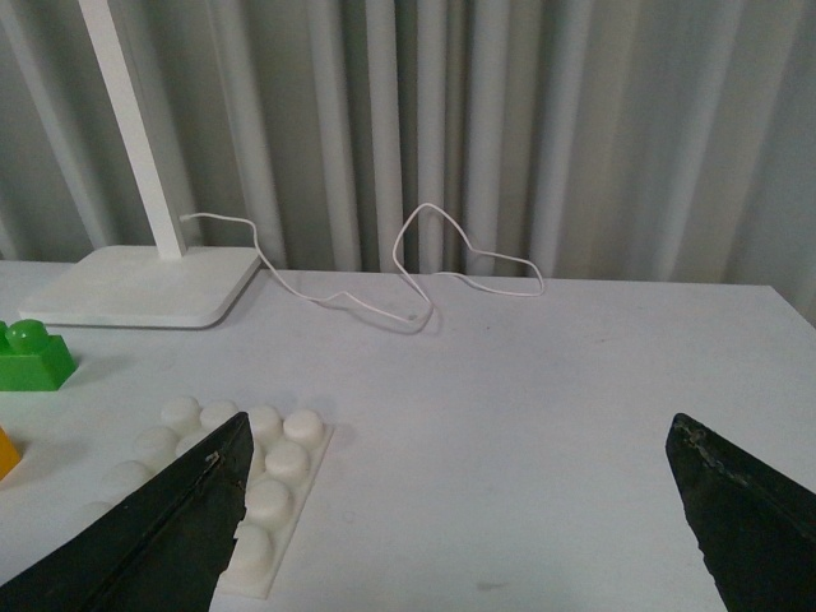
In the wrist camera view, aligning the jaws with the yellow block takes a move of 28.4cm left and 19.1cm down.
Projected onto the approach axis, the distance from the fingertips to the yellow block comes to 17.3cm.
